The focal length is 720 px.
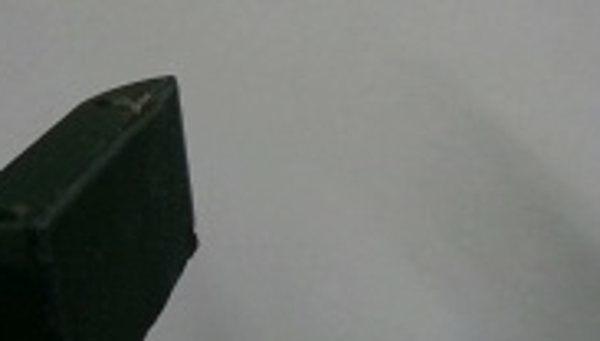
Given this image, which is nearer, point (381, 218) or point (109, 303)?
point (109, 303)

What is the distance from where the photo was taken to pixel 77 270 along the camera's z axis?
7.6 centimetres

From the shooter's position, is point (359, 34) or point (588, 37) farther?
point (359, 34)

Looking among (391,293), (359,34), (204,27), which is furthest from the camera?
(204,27)

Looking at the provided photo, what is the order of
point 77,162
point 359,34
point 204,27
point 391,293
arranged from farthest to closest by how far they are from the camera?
point 204,27
point 359,34
point 391,293
point 77,162

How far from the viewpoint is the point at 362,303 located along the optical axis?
6.09 inches

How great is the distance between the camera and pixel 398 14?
0.186 metres

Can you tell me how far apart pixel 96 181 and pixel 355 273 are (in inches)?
3.46

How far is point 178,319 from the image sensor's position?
0.169 m

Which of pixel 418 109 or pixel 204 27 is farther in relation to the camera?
pixel 204 27

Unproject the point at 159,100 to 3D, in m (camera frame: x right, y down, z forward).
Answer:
(-0.018, -0.009, 0.098)

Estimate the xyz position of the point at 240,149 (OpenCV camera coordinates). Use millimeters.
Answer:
(-14, -6, 185)

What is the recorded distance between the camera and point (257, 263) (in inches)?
6.63

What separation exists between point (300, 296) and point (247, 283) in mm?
13

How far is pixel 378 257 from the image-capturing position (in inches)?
6.23

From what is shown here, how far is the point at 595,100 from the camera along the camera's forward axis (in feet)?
0.509

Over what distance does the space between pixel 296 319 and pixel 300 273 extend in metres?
0.010

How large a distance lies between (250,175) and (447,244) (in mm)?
53

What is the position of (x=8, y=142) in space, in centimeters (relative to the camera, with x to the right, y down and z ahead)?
(-8.1, -0.8, 21.5)

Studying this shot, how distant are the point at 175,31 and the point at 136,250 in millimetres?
133

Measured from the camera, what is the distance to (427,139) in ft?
0.547

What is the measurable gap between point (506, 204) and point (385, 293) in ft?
0.107

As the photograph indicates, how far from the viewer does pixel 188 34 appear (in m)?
0.210
